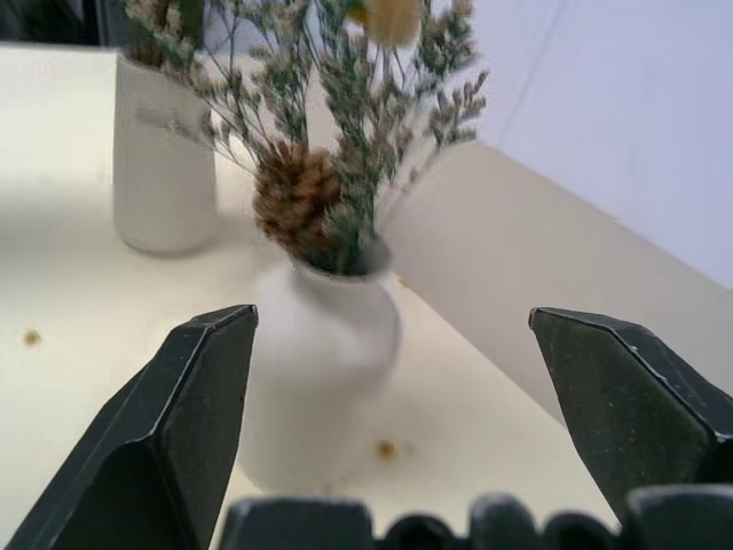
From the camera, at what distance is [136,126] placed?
0.311m

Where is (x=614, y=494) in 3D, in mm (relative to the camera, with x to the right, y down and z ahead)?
(42, 36, 74)

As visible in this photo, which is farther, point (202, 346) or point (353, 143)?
point (353, 143)

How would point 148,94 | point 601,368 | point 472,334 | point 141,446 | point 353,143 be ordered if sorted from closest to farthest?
point 141,446 < point 601,368 < point 353,143 < point 148,94 < point 472,334

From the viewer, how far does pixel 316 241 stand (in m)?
0.190

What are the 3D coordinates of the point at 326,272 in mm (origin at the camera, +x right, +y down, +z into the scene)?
(-15, -1, 197)

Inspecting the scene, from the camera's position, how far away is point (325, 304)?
201mm

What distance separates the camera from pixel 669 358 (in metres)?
0.069

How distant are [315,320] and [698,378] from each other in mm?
153

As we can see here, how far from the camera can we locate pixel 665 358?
0.069 meters

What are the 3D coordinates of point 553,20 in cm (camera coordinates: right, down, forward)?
(22.7, -29.9, 52.6)

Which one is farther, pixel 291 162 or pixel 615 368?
pixel 291 162

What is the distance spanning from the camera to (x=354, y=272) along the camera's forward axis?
0.202m

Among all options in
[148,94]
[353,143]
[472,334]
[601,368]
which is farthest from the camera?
[472,334]

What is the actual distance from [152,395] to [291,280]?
14.0 centimetres

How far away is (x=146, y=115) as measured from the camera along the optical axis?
1.010 ft

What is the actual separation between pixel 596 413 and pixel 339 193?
0.131 m

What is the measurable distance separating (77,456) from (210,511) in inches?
0.89

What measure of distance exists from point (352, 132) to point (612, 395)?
13.0cm

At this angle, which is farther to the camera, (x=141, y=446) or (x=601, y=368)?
(x=601, y=368)

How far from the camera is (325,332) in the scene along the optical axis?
0.204 metres

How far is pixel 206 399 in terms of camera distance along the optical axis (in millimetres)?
70
